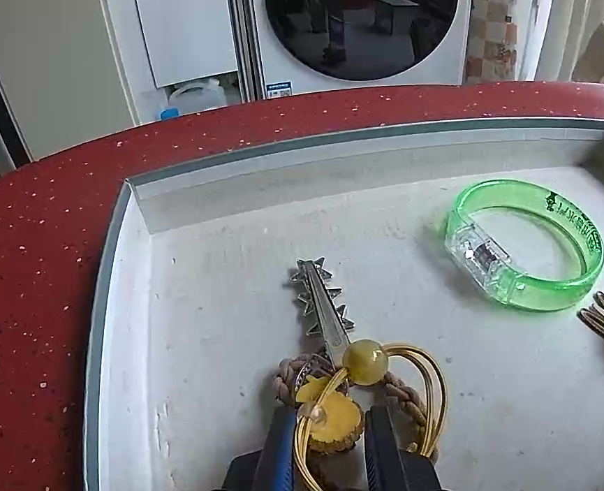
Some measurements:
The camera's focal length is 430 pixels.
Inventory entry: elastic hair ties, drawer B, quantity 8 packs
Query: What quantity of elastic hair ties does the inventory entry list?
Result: The entry lists 8 packs of elastic hair ties.
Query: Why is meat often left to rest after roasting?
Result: Resting helps the meat hold on to its juices when it is cut.
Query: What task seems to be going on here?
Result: The gripper seems to be picking up a hair accessory from the tray.
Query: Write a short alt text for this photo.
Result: A gripper reaches for hair accessories in a shallow tray on a red speckled table.
Query: Need to know if the silver spiked clip at pixel (321, 299) is further from the camera than point (510, 24). Reply YES or NO.
Result: NO
Query: Point (291, 273): more than 80 millimetres from the lens or not? Reply YES or NO.
Result: YES
Query: Compute the depth of the shallow grey tray at pixel (133, 223) in camera coordinates. A rough figure will do. Tell me briefly.
Result: I'd estimate 190 millimetres.
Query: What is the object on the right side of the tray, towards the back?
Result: A translucent green wristband
